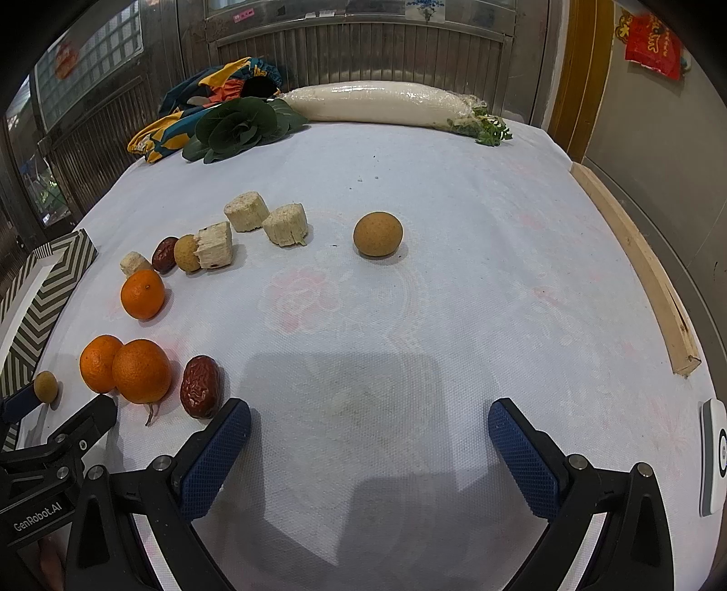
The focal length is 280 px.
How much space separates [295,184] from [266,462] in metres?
0.217

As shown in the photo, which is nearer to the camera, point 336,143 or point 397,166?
point 397,166

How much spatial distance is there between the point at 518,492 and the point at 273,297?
0.503 ft

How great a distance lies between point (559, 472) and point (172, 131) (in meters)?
0.591

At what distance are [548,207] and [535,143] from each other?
25.9 centimetres

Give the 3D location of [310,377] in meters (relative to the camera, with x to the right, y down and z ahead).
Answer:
(-0.025, 0.024, 0.121)

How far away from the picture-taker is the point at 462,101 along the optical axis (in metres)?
0.281

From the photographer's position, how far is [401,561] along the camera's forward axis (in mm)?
76

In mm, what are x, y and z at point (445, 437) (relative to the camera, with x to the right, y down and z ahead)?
(32, 46, 104)

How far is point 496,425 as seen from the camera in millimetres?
97

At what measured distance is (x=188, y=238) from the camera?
147 mm

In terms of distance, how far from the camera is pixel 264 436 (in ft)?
0.345

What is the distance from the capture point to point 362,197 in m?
0.203

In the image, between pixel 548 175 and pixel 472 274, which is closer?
pixel 472 274

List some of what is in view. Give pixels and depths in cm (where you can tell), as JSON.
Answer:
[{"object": "wrapped white radish", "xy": [376, 102], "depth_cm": 29.7}, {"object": "wrinkled red date", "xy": [201, 387], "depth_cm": 10.2}, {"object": "patterned cloth", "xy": [209, 86]}]

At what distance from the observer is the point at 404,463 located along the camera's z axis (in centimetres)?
9.9

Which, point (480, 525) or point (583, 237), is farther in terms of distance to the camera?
point (583, 237)

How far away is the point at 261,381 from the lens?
12.0cm
